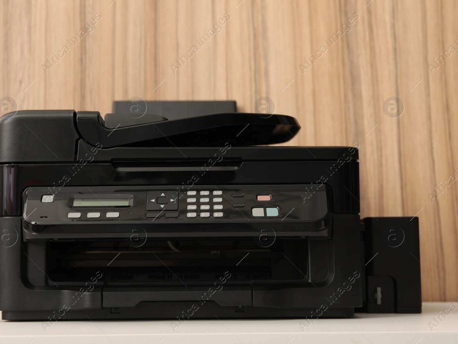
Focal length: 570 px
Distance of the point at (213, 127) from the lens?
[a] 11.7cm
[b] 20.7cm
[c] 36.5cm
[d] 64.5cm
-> d
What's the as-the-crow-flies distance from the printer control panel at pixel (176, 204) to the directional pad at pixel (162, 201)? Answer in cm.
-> 1.6cm
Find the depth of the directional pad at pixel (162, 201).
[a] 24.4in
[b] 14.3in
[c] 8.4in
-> a
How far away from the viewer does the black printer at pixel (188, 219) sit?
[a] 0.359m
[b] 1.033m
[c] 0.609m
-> c
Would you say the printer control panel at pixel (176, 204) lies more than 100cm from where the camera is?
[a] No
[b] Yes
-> a
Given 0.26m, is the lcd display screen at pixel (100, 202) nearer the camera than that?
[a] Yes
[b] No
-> b
